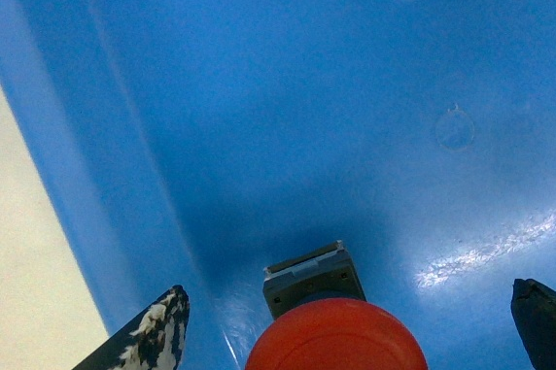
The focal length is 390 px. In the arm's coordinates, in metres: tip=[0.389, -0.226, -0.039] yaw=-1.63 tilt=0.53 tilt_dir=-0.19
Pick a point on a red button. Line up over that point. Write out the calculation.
Red button: at (335, 365)
Going straight down, the gripper lands at: (354, 299)
Error right in the picture: about -0.008 m
Error up in the picture: about -0.007 m
Picture right, in the arm's axes = (cos(yaw), sin(yaw)) = (cos(-1.63), sin(-1.63)) = (-0.059, -0.998)
Picture up, in the arm's axes = (-sin(yaw), cos(yaw)) = (0.998, -0.059)
Move = error right * picture right + error up * picture up = -0.008 * (-0.059, -0.998) + (-0.007) * (0.998, -0.059) = (-0.007, 0.008) m
Goal = tip + move = (0.389, -0.226) + (-0.007, 0.008) = (0.382, -0.218) m
Length of the move = sqrt((-0.007)^2 + 0.008^2) = 0.011 m
Lined up before moving (within 0.02 m)? 0.011 < 0.02, so yes
